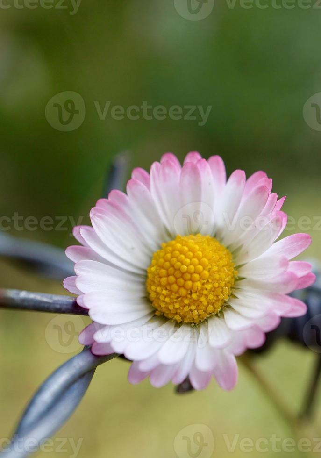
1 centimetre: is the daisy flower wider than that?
yes

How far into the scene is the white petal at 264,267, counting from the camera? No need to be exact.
6 centimetres

